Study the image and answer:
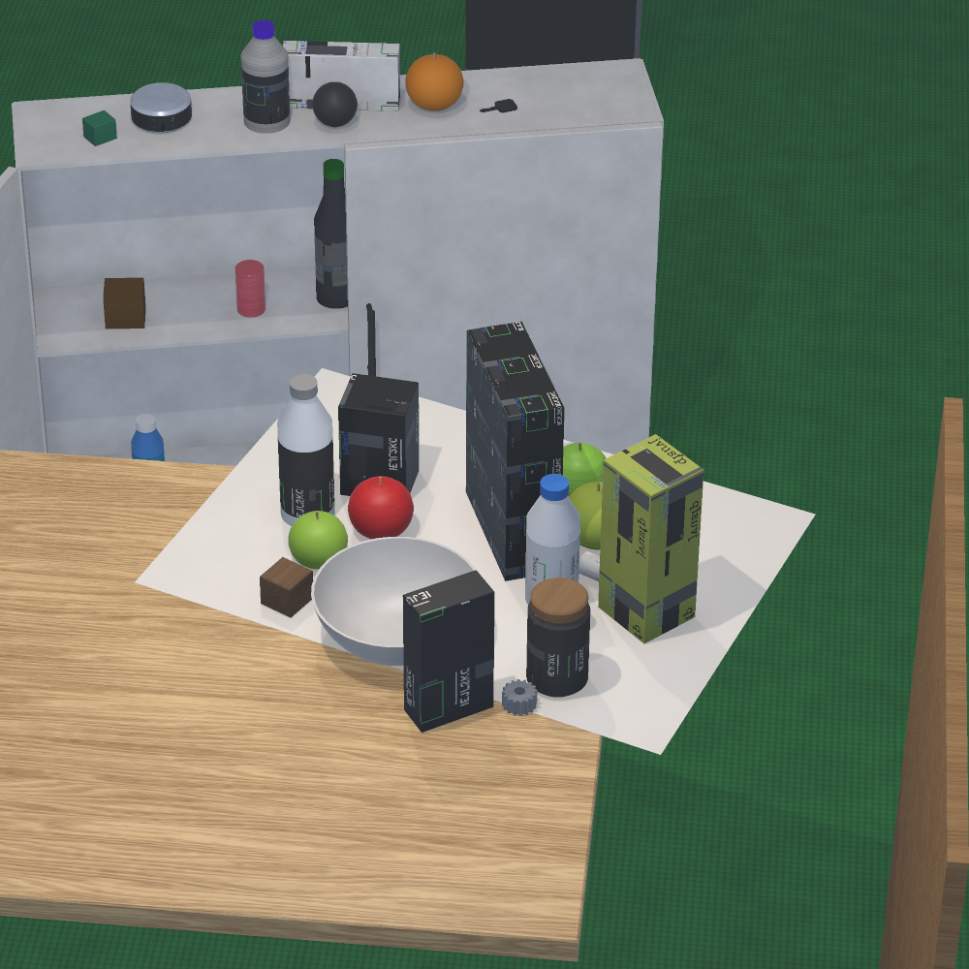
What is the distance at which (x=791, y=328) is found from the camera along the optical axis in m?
5.467

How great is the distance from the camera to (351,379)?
374.7cm

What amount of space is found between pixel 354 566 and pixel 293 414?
181mm

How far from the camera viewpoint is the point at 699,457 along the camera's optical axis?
519.8 centimetres

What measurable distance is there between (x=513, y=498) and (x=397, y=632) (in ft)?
0.616

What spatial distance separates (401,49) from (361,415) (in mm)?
2529

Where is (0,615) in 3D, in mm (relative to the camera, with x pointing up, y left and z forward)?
(-141, 518, 3620)

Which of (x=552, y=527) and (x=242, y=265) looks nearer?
(x=552, y=527)

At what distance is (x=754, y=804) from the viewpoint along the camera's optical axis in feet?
15.083

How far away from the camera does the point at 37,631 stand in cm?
360.1

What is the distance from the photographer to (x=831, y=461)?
5.192 meters

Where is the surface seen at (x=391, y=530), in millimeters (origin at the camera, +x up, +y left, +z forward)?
(-50, 101, 3691)

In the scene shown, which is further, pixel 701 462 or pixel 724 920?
pixel 701 462

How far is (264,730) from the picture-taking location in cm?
348.2

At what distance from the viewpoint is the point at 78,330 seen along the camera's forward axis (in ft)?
16.052

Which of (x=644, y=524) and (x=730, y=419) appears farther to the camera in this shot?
(x=730, y=419)

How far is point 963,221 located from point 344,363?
1.199m
